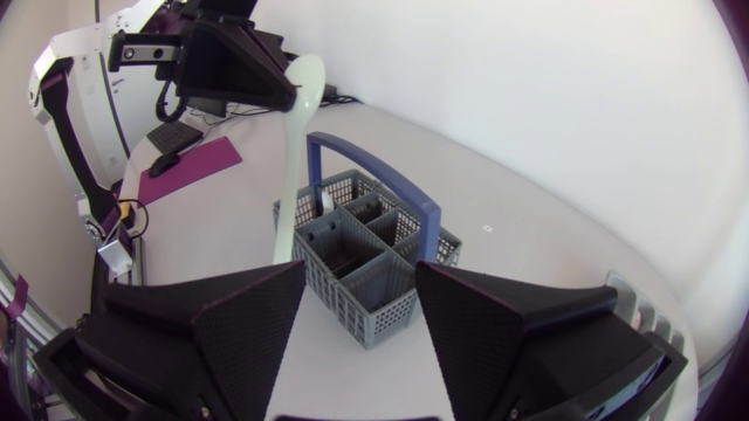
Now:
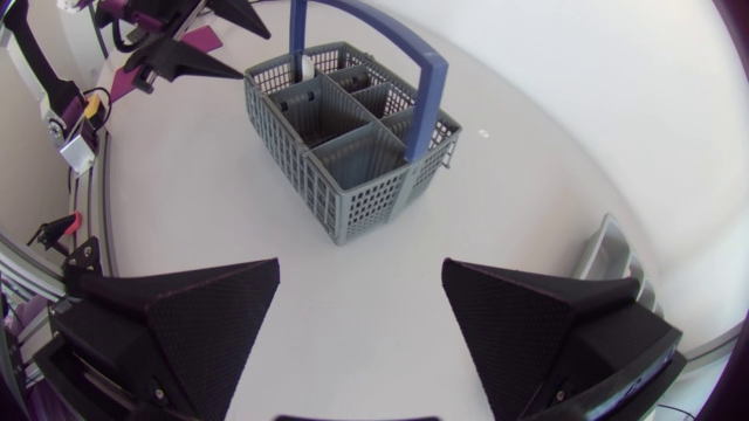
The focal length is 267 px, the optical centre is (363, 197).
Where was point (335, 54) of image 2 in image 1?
[348, 181]
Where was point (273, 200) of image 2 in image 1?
[307, 314]
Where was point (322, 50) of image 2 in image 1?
[337, 180]
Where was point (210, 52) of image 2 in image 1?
[230, 167]
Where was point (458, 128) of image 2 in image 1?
[459, 243]
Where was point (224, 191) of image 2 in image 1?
hidden
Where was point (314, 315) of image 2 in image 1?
[351, 406]
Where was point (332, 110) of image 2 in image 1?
[352, 237]
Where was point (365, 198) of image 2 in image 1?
[387, 314]
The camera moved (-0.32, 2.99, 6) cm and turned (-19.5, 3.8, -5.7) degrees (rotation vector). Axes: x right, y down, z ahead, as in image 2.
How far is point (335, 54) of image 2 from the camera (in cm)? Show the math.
In image 1: (348, 181)
Lens distortion: too large to triangulate
Estimated depth ≈ 34.3 cm
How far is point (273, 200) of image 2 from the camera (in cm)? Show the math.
In image 1: (307, 314)
Lens distortion: too large to triangulate
Estimated depth ≈ 31.9 cm
